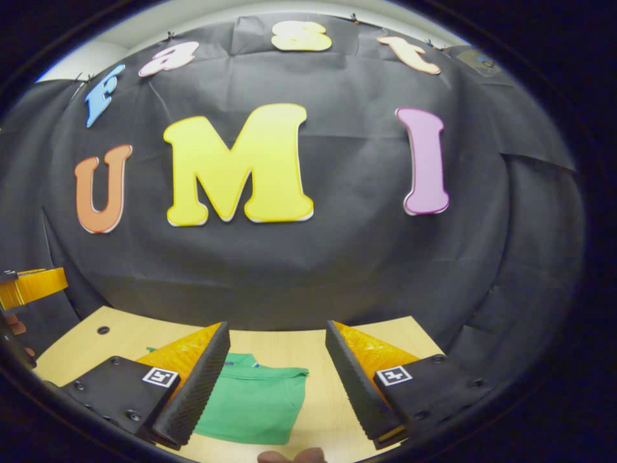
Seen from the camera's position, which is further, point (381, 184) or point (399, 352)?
point (381, 184)

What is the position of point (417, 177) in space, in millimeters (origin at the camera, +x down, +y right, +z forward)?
(-146, 266, 432)

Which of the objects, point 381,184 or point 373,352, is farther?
point 381,184

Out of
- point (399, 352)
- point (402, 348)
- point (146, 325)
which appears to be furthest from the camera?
point (146, 325)

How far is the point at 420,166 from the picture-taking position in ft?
1.403

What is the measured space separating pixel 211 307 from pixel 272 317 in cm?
17.0

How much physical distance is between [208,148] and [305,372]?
608mm

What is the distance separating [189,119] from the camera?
0.382 metres

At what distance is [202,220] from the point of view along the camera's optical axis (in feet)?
1.391

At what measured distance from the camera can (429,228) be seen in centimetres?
46.3

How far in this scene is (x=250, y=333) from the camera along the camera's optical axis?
488 millimetres

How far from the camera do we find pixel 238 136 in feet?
1.318

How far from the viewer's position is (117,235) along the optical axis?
39.7 centimetres

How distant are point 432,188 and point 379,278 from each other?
28.6cm

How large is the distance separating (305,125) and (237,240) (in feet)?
1.095

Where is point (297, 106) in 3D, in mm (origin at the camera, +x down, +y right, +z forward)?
(-332, -12, 402)

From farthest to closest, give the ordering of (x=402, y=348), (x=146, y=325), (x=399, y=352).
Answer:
1. (x=146, y=325)
2. (x=402, y=348)
3. (x=399, y=352)

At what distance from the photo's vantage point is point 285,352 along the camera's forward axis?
16.44 inches

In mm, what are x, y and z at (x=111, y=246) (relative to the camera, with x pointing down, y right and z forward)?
(46, -569, 395)

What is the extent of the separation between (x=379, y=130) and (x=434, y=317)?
0.649 meters

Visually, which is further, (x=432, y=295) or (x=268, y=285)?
(x=432, y=295)

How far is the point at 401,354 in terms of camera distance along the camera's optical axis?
0.273 ft

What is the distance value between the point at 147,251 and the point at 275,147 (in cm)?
44.5
